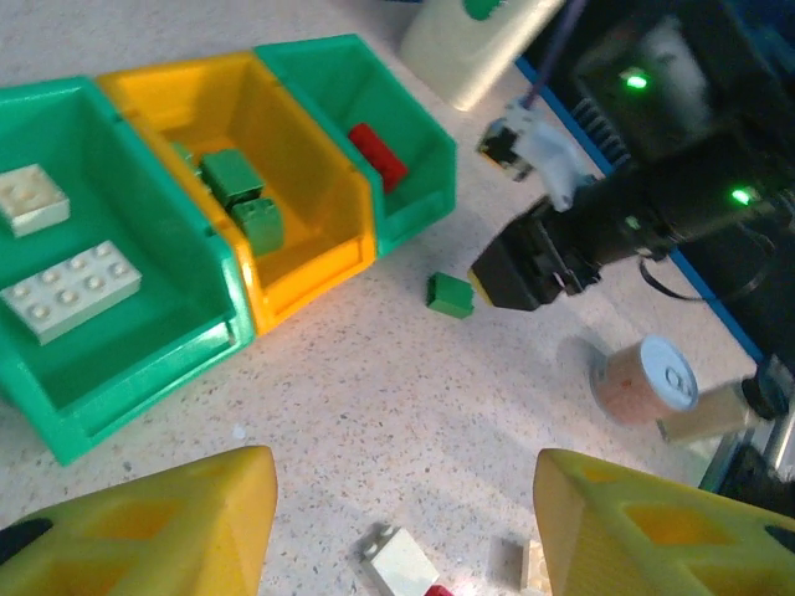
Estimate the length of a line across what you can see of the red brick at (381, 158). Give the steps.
True size ≈ 6.6 cm
Edges: (359, 124), (398, 183)
Apparent size = √((398 - 359)² + (183 - 124)²) = 71 px
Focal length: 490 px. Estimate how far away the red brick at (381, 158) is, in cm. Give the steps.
Depth = focal length · true size / apparent size = 490 · 6.6 / 71 = 45.5 cm
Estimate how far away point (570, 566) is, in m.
0.075
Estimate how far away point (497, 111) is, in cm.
66.1
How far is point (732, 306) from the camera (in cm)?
71.8
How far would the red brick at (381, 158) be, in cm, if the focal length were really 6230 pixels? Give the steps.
Depth = focal length · true size / apparent size = 6230 · 6.6 / 71 = 579.1 cm
